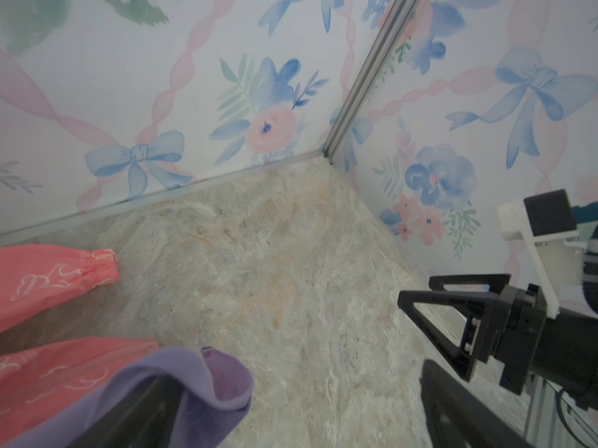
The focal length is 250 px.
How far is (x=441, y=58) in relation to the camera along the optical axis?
516mm

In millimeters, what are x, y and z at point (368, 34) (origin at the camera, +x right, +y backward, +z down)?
(148, -543, -378)

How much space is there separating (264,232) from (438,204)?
426mm

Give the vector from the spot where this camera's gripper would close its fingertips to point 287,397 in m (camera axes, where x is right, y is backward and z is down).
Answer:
(-0.016, -0.261, 0.181)

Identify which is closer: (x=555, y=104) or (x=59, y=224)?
(x=59, y=224)

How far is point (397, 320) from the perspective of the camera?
0.50m

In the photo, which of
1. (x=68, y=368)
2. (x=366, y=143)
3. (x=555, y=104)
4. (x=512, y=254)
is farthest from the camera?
(x=366, y=143)

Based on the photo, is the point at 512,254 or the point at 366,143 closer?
the point at 512,254

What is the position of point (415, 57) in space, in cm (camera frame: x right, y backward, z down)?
(25.1, -54.9, -33.7)

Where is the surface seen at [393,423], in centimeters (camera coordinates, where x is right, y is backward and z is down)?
(14.9, -38.7, 29.4)

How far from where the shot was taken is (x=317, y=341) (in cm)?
41.5

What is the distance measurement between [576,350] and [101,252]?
513 mm

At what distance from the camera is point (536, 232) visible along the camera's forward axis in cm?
20.1

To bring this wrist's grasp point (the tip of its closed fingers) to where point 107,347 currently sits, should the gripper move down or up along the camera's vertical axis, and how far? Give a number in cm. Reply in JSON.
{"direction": "down", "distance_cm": 8.5}

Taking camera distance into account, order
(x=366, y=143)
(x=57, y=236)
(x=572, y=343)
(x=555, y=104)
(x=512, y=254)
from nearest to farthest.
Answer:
(x=572, y=343), (x=57, y=236), (x=555, y=104), (x=512, y=254), (x=366, y=143)

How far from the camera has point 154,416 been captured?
0.07 meters

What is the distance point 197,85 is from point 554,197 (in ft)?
1.46

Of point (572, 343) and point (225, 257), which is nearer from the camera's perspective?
point (572, 343)

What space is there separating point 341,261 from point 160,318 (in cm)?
34.1

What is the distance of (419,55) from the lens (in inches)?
21.35

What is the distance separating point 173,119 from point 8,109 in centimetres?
17.7

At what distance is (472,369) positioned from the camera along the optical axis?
0.631 ft

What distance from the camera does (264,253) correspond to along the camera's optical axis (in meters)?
0.47

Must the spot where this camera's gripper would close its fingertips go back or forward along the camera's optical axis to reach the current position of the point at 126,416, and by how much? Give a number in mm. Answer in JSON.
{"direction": "back", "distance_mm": 27}

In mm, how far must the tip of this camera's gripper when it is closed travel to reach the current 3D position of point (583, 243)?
243

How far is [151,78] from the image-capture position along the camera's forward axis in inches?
13.48

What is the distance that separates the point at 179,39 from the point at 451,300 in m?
0.42
